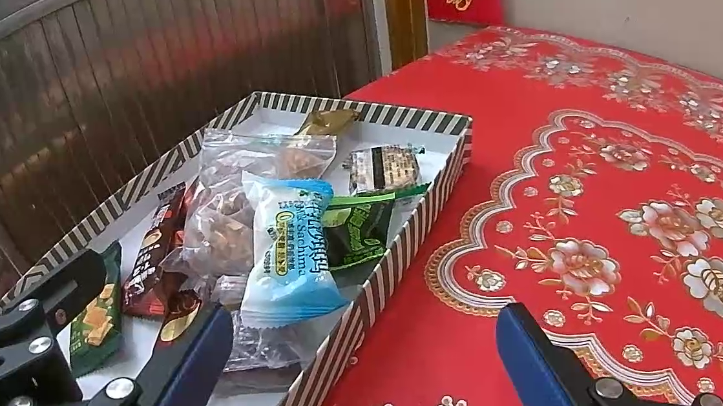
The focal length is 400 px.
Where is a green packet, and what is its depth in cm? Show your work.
Location: (355, 224)
Endpoints: (357, 196), (363, 262)
Apparent span = sqrt((363 - 357)^2 + (262 - 196)^2) = 66 px
Actual span ≈ 3.9 cm
Depth = focal length * actual span / apparent span = 400 * 3.9 / 66 = 23.6 cm
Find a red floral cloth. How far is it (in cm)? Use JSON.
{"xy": [682, 230], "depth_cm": 21.8}
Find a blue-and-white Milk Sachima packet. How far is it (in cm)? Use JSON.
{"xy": [291, 285], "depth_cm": 16.0}
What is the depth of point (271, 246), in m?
0.169
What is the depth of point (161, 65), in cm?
46.0
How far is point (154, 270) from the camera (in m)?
0.196
